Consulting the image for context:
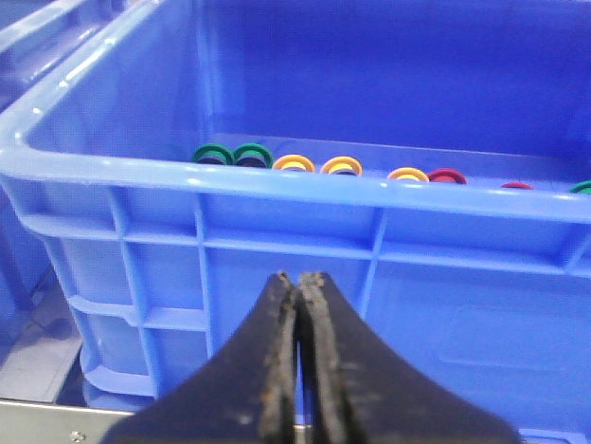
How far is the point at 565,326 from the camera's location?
0.193 metres

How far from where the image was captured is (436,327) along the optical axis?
198mm

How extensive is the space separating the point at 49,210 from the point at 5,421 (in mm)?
126

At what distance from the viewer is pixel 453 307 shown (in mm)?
189

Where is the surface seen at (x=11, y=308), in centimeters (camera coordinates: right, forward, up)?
(-17.1, 28.6, -5.2)

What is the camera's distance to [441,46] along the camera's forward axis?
423 millimetres

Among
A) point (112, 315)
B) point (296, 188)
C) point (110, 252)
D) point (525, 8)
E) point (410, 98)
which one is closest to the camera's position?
point (296, 188)

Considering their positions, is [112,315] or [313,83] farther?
[313,83]

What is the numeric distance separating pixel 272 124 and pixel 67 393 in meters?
0.308

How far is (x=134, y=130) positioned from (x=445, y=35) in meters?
0.292

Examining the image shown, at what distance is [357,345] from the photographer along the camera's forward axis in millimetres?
80

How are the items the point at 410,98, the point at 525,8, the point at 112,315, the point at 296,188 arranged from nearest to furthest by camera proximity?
the point at 296,188
the point at 112,315
the point at 525,8
the point at 410,98

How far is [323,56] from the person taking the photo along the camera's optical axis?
43.2cm

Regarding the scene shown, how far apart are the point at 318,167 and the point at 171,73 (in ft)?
0.547

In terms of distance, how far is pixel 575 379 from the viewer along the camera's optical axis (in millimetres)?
216

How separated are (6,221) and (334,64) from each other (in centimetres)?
30.1

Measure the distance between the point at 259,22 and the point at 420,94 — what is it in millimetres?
168

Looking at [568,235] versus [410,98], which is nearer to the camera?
[568,235]

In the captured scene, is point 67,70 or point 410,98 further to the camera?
point 410,98

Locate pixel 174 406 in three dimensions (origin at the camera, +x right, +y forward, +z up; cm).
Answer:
(-1.6, 6.2, -2.4)

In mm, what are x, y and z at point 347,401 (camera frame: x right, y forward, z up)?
(7, 63, -23)

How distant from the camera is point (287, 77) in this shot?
44.6 cm

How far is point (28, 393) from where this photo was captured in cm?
25.9
